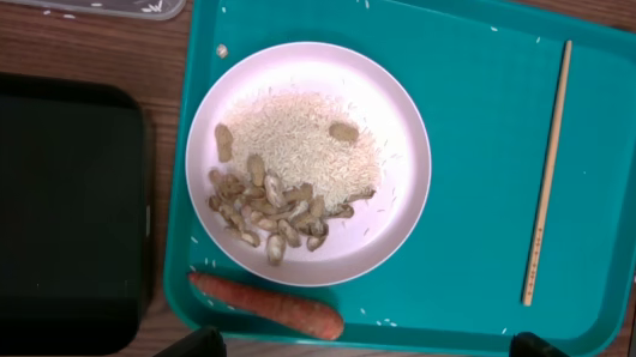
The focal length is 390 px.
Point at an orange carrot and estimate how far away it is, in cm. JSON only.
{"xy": [304, 315], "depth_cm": 30.2}
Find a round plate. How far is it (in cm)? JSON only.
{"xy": [301, 66], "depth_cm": 29.8}
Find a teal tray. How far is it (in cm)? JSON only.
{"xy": [467, 47], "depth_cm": 32.9}
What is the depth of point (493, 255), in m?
0.354
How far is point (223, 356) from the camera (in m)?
0.097
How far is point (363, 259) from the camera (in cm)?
32.3
